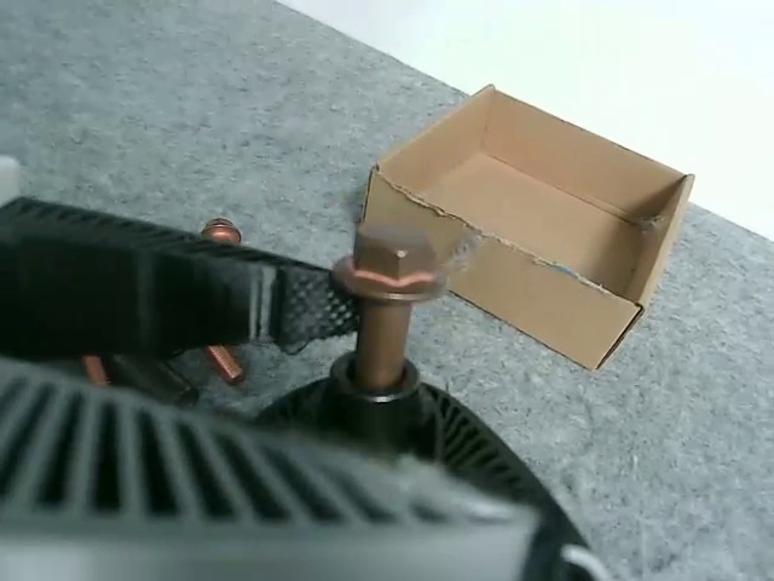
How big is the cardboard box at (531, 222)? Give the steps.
True size ≈ 14.9 cm
Edge pixels: (385, 157), (657, 279)
Size in pixels = √((657 − 385)² + (279 − 157)²) = 298 px
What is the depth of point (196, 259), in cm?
9.7
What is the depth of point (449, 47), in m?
0.472
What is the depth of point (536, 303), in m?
0.269
